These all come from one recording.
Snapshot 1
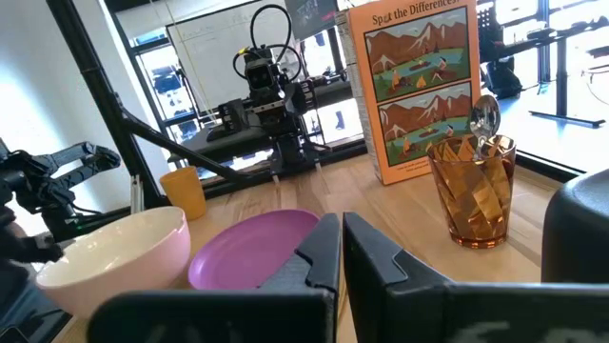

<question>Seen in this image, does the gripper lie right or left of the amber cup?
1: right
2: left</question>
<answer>2: left</answer>
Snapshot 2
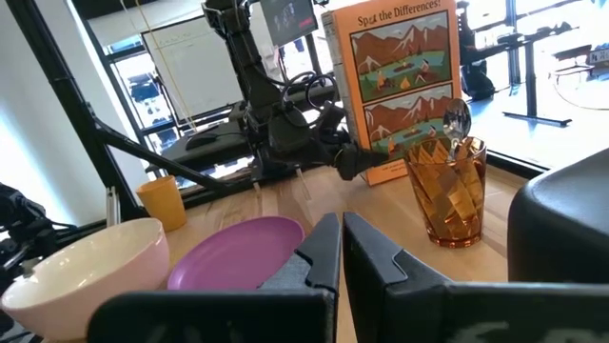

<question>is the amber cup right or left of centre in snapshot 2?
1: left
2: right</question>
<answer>2: right</answer>
